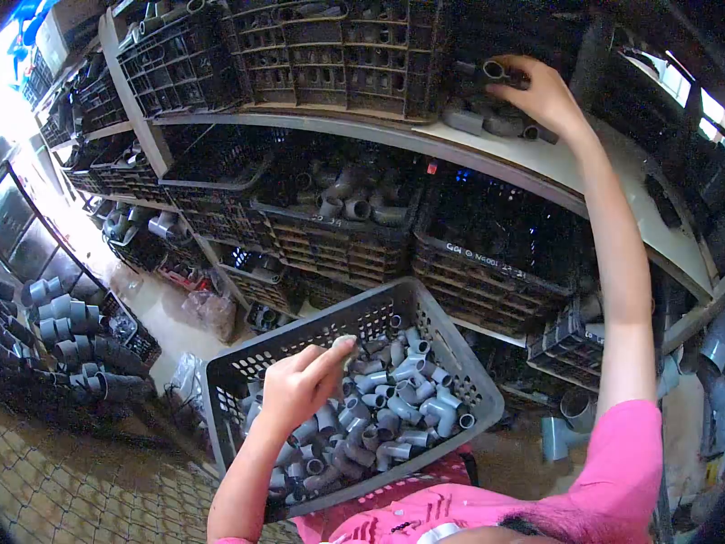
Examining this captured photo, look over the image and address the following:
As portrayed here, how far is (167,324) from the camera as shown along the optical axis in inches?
48.98

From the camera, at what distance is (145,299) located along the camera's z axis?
129.8 centimetres

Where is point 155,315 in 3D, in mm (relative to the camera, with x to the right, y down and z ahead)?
(-1178, 244, 1259)

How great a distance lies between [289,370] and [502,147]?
1.270ft

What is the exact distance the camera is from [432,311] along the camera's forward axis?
0.493 metres

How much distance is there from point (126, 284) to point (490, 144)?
1.945 meters

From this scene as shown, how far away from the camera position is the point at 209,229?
65.7 centimetres

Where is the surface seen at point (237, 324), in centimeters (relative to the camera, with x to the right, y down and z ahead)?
(-55.9, 23.4, 114.5)

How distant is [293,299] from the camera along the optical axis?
0.957 m

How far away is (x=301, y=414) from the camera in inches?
11.49

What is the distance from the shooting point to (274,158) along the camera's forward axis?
585 millimetres

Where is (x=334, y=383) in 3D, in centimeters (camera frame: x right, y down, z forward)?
(-3.3, 13.5, 31.8)

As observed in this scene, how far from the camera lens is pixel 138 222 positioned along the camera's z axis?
2.739 ft

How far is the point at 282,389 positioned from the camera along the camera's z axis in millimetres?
286
